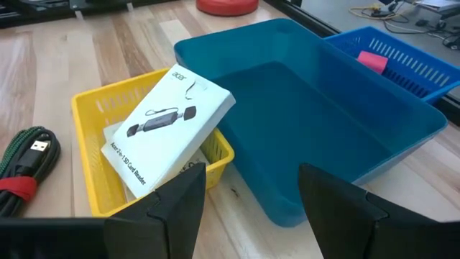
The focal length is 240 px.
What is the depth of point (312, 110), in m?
0.318
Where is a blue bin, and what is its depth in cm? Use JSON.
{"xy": [320, 114], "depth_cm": 31.3}
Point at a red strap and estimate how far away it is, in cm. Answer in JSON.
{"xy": [19, 185], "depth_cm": 21.5}
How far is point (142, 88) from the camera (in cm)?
27.7
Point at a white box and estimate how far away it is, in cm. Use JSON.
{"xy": [163, 132], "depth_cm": 21.3}
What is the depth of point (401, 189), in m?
0.241
